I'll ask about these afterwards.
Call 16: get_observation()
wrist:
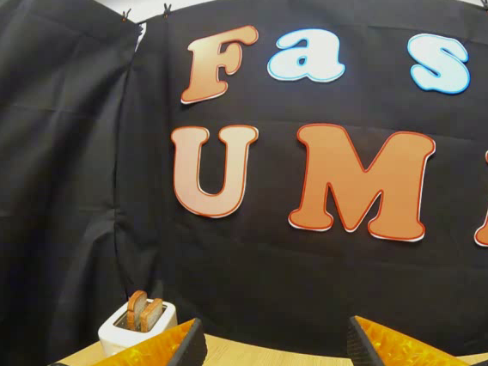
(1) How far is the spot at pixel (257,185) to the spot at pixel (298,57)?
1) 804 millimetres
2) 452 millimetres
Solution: 2)
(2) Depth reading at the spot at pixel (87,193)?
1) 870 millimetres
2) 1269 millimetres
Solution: 1)
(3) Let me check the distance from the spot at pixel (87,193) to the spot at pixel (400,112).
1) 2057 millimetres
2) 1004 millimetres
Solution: 2)
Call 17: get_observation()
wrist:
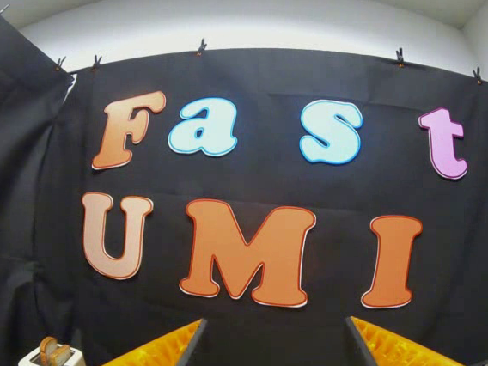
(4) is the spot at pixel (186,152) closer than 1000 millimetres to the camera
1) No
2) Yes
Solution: 2)
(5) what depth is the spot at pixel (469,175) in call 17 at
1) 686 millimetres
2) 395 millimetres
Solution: 1)
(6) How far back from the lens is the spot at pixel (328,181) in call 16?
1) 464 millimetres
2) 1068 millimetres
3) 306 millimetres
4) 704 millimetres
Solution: 4)
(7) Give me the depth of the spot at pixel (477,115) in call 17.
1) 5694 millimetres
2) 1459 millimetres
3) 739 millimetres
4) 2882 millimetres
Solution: 3)
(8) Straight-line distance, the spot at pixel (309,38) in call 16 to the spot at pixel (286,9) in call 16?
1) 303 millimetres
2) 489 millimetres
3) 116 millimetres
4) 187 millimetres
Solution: 4)
